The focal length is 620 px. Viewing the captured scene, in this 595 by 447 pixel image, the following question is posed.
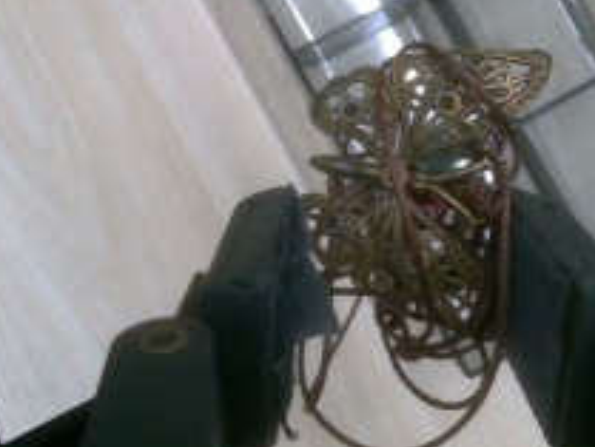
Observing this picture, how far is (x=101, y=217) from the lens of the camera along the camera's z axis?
0.783 feet

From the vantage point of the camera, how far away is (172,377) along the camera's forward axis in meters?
0.06

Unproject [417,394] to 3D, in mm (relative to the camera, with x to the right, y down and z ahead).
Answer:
(45, 63, 231)

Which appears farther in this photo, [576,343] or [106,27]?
[106,27]

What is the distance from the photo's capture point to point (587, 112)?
0.23 metres

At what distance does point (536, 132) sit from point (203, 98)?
13.0 centimetres

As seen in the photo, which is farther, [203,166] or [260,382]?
[203,166]

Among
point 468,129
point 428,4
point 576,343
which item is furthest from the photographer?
point 428,4

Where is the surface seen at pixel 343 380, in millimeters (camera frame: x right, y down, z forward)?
(17, 59, 234)

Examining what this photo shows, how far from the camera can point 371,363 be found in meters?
0.23

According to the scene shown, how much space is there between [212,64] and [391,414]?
5.89 inches

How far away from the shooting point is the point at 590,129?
0.23 meters

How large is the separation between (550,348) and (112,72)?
206 millimetres

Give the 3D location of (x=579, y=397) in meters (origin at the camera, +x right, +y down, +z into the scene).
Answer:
(0.034, 0.021, 0.073)

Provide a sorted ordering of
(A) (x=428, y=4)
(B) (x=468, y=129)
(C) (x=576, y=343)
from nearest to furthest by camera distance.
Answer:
(C) (x=576, y=343) → (B) (x=468, y=129) → (A) (x=428, y=4)

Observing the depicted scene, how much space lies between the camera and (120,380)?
6.4 cm

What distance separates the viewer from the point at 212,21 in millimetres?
239

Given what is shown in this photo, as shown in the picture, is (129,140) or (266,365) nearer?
(266,365)

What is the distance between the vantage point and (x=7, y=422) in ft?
0.78

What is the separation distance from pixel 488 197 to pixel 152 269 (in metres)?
0.17

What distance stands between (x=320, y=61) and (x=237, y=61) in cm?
3.2

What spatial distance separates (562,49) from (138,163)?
0.561ft

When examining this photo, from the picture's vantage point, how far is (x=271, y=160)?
237 millimetres
